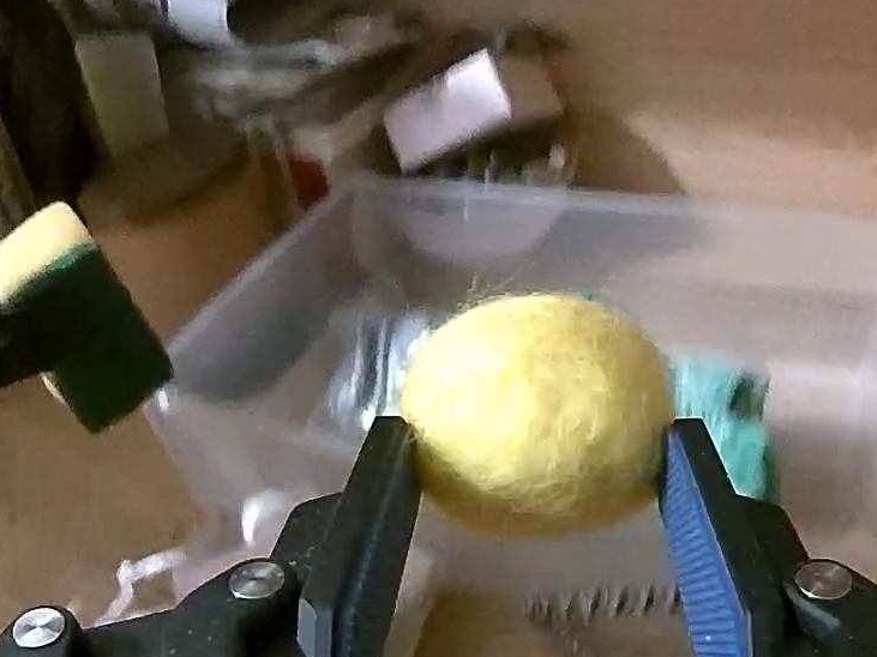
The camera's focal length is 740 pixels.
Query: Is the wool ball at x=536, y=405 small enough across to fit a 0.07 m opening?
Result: Yes.
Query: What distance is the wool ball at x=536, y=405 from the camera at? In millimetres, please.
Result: That's 105 mm.
